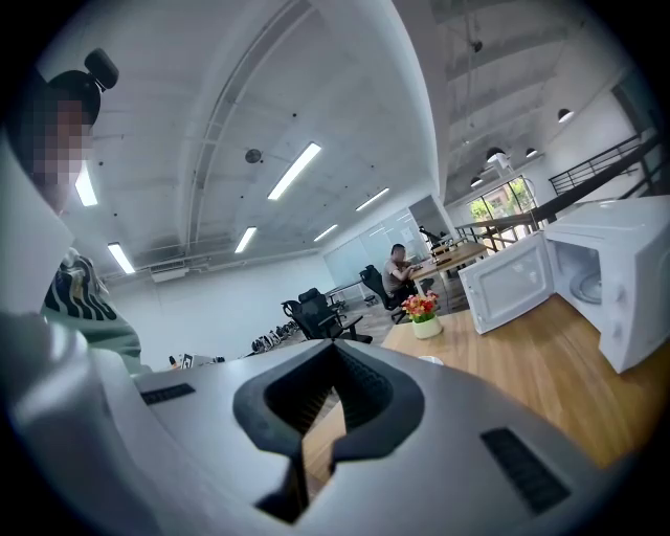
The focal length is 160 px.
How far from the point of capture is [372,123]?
8.202 ft

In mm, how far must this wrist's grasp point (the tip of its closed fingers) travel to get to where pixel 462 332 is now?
677

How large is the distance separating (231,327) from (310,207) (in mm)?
4412

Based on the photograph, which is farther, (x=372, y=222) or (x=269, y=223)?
(x=372, y=222)

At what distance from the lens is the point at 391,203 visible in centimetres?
514.4

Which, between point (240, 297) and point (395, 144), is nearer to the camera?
point (395, 144)

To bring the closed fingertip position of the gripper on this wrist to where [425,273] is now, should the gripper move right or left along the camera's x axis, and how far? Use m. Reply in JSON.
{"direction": "right", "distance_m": 1.111}

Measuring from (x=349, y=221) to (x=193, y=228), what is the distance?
4.978 m

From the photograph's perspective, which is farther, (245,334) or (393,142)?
(245,334)

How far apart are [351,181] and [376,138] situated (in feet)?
5.401

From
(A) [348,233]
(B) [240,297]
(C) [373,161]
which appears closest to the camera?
(C) [373,161]

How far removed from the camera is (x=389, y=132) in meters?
2.867

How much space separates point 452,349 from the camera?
452mm

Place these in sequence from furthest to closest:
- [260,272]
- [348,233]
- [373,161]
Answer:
[348,233], [260,272], [373,161]

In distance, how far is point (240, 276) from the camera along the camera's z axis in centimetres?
463.2

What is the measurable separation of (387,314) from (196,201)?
4487mm

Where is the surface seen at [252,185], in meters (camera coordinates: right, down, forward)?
(-1.796, -1.705, 2.952)

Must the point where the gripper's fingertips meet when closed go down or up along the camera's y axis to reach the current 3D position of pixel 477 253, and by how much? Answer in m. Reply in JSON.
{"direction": "up", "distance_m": 0.180}

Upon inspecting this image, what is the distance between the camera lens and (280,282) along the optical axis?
17.670ft

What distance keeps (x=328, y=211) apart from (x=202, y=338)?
19.266 ft

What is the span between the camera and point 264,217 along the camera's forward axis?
427.7 centimetres

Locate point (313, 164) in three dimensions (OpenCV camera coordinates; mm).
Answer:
(-521, -2269, 3202)

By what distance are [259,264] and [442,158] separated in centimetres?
568.7

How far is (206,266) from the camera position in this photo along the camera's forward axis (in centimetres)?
367.4

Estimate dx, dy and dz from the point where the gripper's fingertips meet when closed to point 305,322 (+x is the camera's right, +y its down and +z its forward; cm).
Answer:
(-28.9, 49.1, 131.5)

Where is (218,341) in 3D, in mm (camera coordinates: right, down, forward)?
(-3226, 2092, 3470)

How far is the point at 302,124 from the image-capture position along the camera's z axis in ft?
6.799
